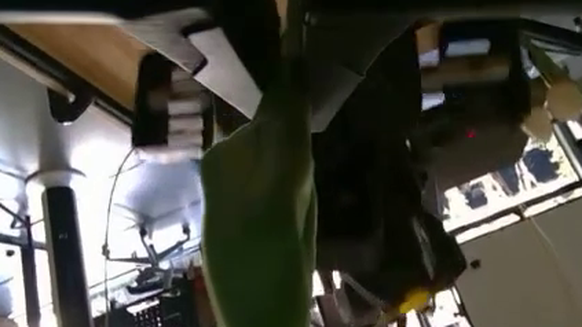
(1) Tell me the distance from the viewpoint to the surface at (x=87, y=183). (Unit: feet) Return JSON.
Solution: {"answer_ft": 8.6}
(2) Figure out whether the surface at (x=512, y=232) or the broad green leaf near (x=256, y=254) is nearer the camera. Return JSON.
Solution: {"answer": "broad green leaf near (x=256, y=254)"}
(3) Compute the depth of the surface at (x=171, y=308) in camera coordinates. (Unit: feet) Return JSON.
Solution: {"answer_ft": 7.5}
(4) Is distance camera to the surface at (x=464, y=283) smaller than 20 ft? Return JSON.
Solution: {"answer": true}
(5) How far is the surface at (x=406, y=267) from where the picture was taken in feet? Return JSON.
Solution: {"answer_ft": 0.8}
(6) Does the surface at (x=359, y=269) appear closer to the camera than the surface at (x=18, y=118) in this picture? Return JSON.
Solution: {"answer": true}
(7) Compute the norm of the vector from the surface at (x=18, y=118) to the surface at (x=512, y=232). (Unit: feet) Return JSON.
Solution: {"answer_ft": 9.4}
